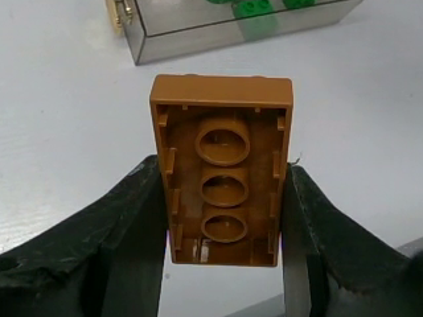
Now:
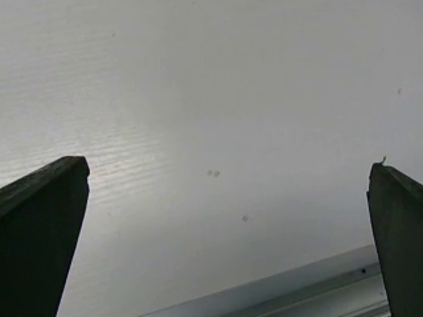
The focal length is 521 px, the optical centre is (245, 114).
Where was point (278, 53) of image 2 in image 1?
hidden
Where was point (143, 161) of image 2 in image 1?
hidden
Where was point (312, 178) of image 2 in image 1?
hidden
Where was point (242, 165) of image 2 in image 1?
hidden
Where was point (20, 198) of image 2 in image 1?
on the gripper
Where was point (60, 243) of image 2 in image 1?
on the gripper
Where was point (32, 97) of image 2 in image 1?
out of view
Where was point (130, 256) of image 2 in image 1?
out of view
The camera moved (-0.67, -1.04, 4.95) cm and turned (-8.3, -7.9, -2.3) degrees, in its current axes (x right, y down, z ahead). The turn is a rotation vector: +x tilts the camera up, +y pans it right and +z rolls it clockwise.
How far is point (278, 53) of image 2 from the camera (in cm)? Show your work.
Match in image 1: hidden, so can't triangulate
Estimated depth ≈ 40.7 cm
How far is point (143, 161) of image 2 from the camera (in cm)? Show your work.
Match in image 1: hidden, so can't triangulate
Estimated depth ≈ 37.5 cm
